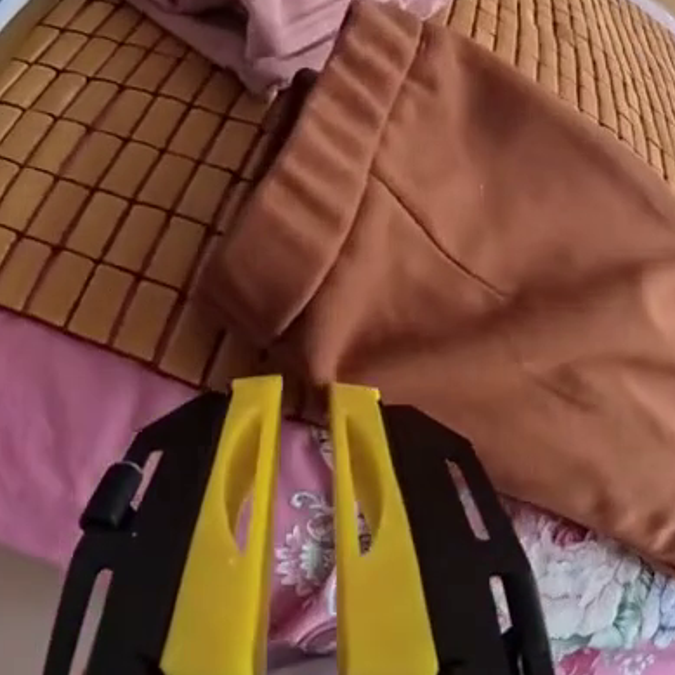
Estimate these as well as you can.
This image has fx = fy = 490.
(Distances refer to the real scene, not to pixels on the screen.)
The vector from point (0, 257) to point (117, 117) has a length of 11 centimeters.
Looking at point (0, 257) and point (268, 37), the one further back is point (268, 37).
Relative to the camera, point (132, 415) sits at a depth of 21 centimeters.
The camera sees point (91, 219) at a depth of 23 centimeters.
Measured in 3D, the distance from point (132, 415) to point (91, 219) is 11 centimeters.
Between point (557, 526) and point (412, 646), the one more in the foreground is point (412, 646).
Relative to the camera, point (117, 117) sits at a depth of 26 centimeters.
A string stretched from point (412, 646) to point (268, 37) would measure 31 centimeters.
